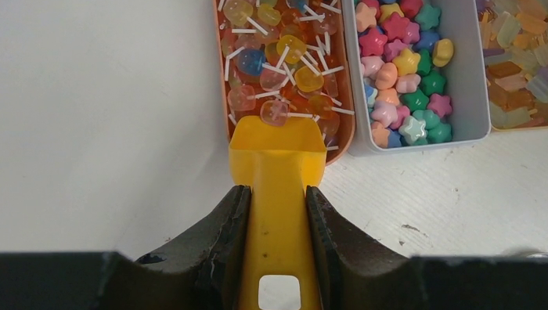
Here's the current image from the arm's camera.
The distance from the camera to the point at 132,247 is 11.6 in.
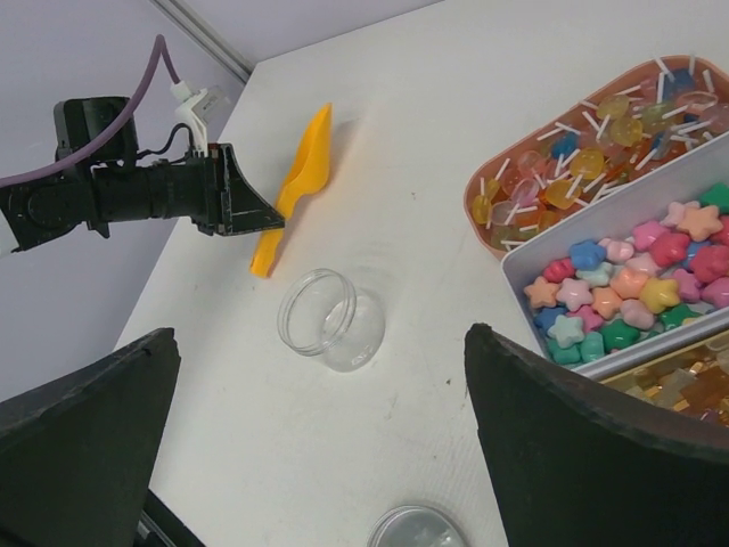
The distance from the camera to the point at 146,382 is 4.6 in.
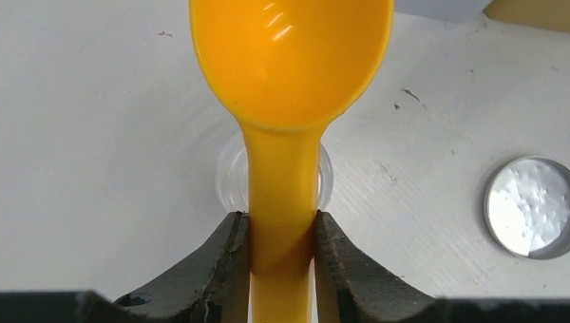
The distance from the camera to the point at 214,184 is 13.4 in.
